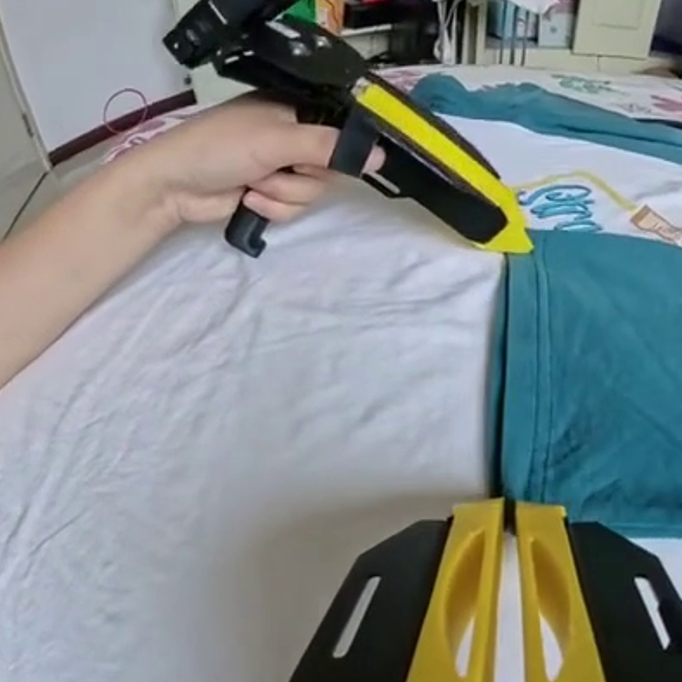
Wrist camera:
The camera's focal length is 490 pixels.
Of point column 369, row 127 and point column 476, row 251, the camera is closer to point column 369, row 127.
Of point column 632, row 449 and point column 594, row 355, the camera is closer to point column 632, row 449.
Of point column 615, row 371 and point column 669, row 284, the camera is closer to point column 615, row 371.
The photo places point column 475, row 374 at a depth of 35.4cm.
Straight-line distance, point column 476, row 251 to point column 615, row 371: 18.6cm.
